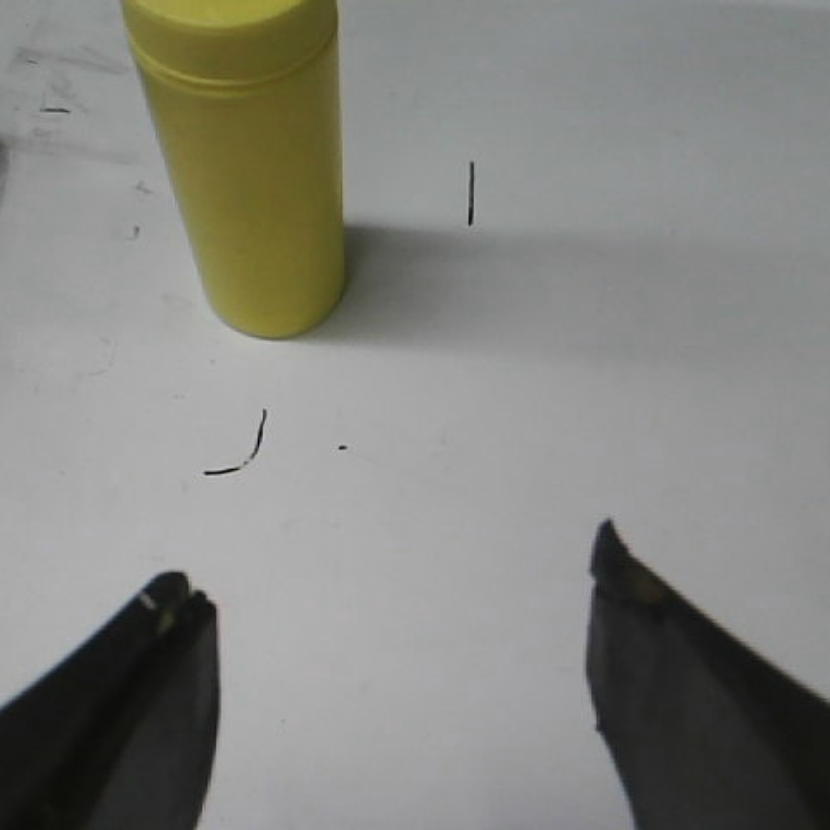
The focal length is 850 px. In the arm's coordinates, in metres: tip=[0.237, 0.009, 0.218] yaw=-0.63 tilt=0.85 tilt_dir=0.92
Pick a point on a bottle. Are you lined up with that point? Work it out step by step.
Bottle: pixel (237, 73)
Going straight down, the gripper lands at: (390, 767)
Error right in the image ≈ -0.041 m
Error up in the image ≈ 0.166 m
Image right, in the arm's axes = (cos(yaw), sin(yaw)) = (cos(-0.63), sin(-0.63)) = (0.808, -0.589)
Image up, in the arm's axes = (-sin(yaw), cos(yaw)) = (0.589, 0.808)
Move = error right · image right + error up · image up = -0.041 · (0.808, -0.589) + 0.166 · (0.589, 0.808) = (0.065, 0.158) m
Target = tip + move = (0.237, 0.009) + (0.065, 0.158) = (0.302, 0.167) m
Distance to move = √(0.065² + 0.158²) = 0.171 m
Lined up (within 0.02 m)? 0.171 ≥ 0.02, so no
